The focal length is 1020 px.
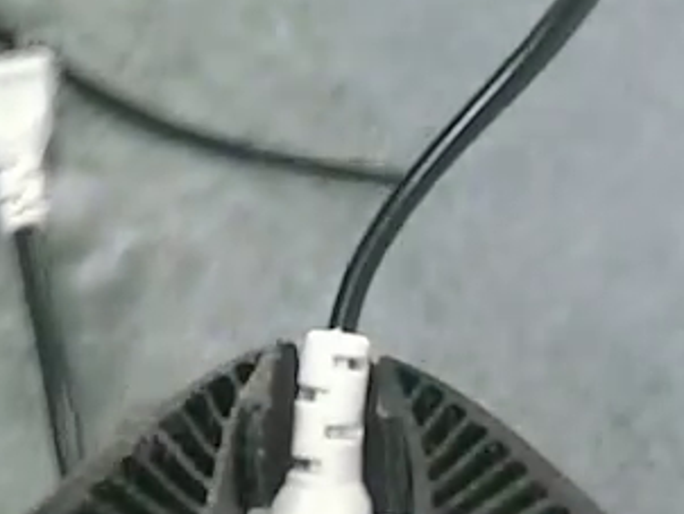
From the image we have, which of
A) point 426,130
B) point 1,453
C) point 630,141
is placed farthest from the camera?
point 630,141

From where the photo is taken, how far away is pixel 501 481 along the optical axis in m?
0.11

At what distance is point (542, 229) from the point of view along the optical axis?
0.32 metres

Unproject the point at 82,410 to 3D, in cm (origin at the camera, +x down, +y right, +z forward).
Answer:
(3.3, -5.5, 22.3)

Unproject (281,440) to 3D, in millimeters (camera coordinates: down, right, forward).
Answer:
(22, -7, 124)

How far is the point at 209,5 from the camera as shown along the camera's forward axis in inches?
11.27

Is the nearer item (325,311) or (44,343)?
(44,343)

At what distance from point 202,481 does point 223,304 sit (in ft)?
0.47

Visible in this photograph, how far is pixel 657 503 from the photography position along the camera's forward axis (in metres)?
0.29

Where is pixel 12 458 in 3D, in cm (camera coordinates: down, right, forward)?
(4.0, -6.6, 21.1)

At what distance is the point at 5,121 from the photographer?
0.764 ft

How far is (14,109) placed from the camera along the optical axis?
234 millimetres

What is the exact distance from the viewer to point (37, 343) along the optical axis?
8.76 inches

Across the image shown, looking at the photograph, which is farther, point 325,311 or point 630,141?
point 630,141

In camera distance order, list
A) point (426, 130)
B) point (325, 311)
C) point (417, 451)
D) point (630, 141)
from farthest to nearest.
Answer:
point (630, 141), point (426, 130), point (325, 311), point (417, 451)

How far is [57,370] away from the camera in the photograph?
22.2cm

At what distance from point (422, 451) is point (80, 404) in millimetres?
129

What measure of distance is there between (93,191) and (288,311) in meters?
0.06

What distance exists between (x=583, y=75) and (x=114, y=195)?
19.0 centimetres

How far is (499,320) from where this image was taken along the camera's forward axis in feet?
0.96

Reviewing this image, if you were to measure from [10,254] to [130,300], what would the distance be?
0.03m

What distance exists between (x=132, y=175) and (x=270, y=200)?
37mm

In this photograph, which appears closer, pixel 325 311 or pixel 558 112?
pixel 325 311
